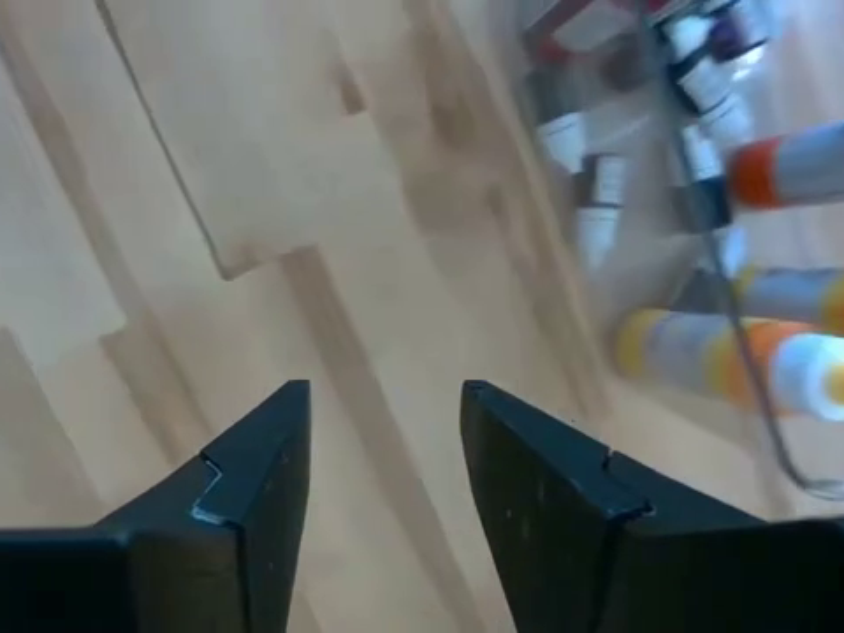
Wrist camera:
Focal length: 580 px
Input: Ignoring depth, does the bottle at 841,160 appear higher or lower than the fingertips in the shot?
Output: higher
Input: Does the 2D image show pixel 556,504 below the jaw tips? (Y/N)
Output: Y
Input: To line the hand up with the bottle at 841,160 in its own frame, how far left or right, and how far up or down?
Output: 186 millimeters right; 34 millimeters up
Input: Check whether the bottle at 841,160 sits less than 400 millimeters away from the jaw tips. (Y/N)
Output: Y
